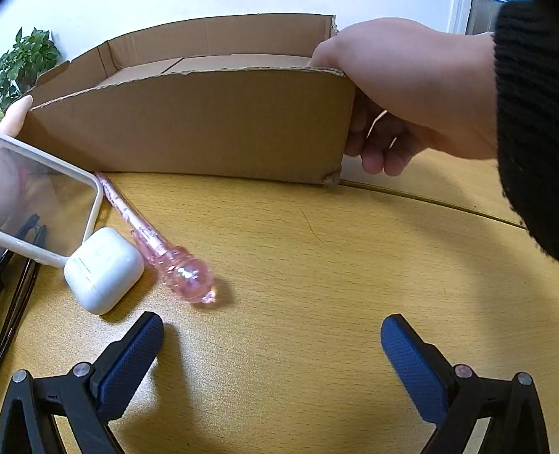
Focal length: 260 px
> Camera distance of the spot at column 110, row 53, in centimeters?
35.0 cm
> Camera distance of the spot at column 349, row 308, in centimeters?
11.6 cm
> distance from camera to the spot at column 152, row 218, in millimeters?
148 mm
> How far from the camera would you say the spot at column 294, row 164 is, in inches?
5.8 in
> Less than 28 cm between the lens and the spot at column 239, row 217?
yes
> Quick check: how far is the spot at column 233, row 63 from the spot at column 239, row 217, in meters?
0.311 m
